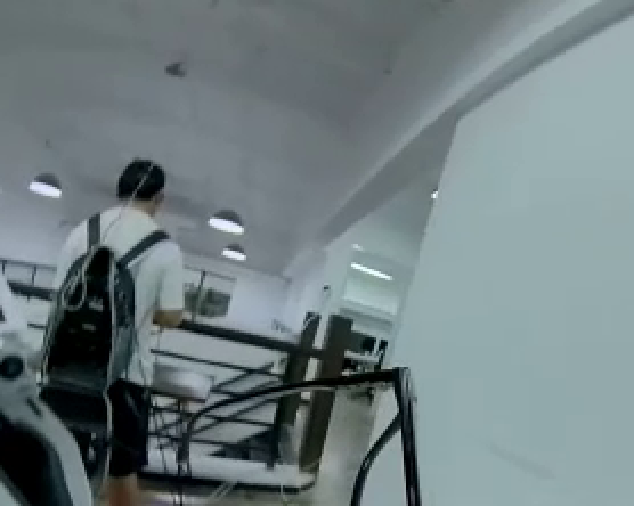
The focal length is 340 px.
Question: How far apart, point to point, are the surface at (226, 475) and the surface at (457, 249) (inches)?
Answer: 81.7 inches

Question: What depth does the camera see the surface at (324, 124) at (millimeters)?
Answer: 4625 millimeters

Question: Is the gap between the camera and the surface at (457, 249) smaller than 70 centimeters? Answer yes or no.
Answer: no

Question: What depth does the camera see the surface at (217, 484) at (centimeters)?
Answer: 200.1 centimeters

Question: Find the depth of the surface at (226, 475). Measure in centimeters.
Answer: 202.5 centimeters

